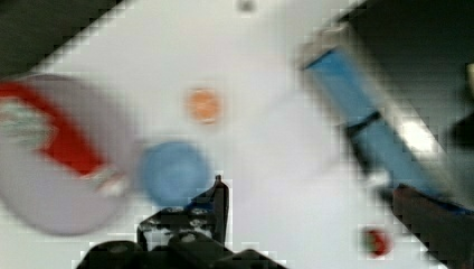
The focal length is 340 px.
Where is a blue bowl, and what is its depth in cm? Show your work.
Position in the image: (174, 170)
Endpoints: (148, 193), (197, 151)
Span in pixels = √((197 − 148)² + (193 − 151)²) = 65 px
True span ≈ 9.4 cm
Depth = focal length × true span ÷ span in pixels = 340 × 9.4 ÷ 65 = 49.2 cm
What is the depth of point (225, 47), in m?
0.52
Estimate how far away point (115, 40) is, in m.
0.52
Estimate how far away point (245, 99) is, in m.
0.52
